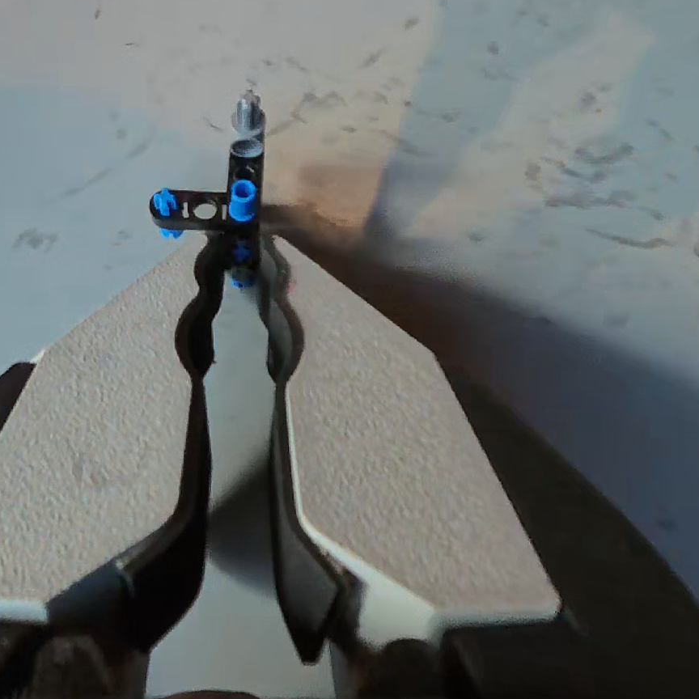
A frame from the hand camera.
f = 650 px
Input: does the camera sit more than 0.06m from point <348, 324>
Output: yes
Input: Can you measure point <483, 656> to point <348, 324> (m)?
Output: ~0.053m
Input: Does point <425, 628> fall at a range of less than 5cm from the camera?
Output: no
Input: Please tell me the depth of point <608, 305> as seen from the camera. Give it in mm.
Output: ~166mm
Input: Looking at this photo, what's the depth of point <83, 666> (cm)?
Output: ~5.8cm
